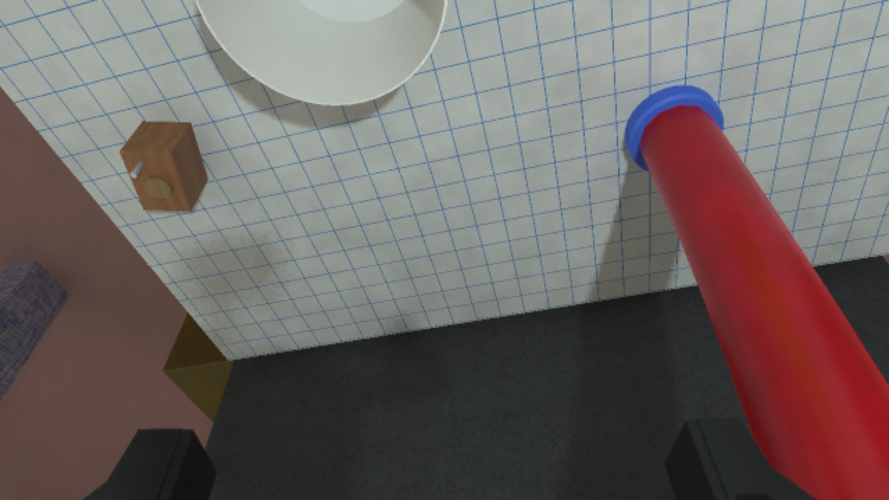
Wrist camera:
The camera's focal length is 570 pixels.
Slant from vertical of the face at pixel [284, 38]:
7 deg
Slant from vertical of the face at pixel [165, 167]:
89 deg
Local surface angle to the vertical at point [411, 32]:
7 deg
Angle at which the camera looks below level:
48 deg
